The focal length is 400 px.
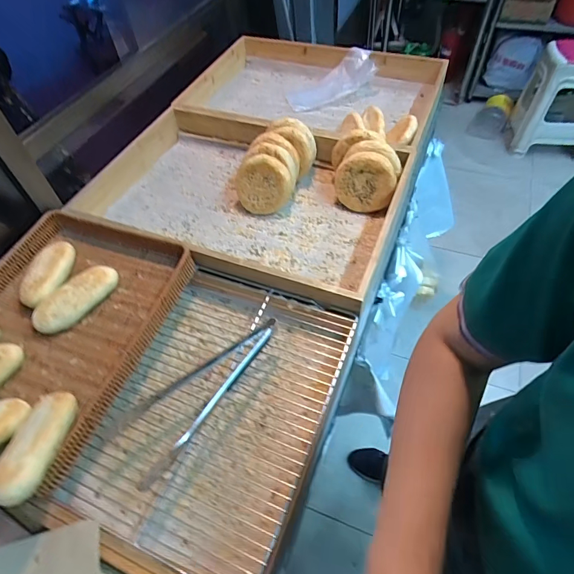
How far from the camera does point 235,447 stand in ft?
1.879

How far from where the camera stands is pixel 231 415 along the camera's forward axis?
0.595m

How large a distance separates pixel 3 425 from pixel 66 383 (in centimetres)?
9.5

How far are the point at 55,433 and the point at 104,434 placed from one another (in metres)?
0.074

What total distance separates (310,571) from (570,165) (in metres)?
2.321

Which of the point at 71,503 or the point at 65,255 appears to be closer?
the point at 71,503

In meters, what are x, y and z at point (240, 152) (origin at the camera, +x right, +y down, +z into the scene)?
(-0.116, -0.338, 0.997)

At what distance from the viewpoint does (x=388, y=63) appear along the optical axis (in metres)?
1.121

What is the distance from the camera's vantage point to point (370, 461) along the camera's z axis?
4.204ft

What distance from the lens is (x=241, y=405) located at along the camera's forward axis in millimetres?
601

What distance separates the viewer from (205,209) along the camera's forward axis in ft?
2.911

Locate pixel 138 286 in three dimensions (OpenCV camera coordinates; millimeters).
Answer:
(-260, -2, 692)

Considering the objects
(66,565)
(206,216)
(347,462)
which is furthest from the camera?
(347,462)

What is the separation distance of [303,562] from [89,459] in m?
0.888

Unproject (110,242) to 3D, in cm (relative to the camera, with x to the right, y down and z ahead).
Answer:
(-33.8, -8.5, 75.8)

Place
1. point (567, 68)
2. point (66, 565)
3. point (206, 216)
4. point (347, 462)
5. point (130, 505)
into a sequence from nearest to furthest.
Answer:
point (66, 565) → point (130, 505) → point (206, 216) → point (347, 462) → point (567, 68)

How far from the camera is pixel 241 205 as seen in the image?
2.834ft

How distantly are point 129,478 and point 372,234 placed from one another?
1.916 feet

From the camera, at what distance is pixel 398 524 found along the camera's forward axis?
1.046ft

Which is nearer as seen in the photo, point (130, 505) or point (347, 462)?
point (130, 505)

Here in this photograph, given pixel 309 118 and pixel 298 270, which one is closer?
pixel 298 270

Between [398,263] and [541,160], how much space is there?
5.990 feet

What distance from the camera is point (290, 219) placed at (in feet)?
2.763
